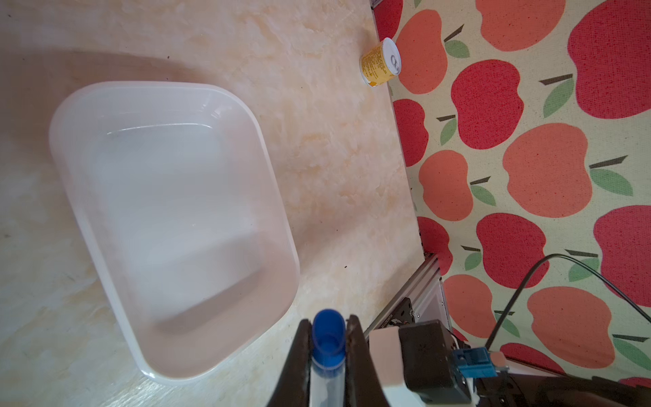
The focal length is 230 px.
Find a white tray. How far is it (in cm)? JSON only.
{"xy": [158, 86], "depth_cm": 19.8}
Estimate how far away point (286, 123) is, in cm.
36.8
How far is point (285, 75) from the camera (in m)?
0.377
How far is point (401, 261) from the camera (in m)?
0.561
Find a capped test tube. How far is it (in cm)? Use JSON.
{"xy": [326, 382], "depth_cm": 8.4}
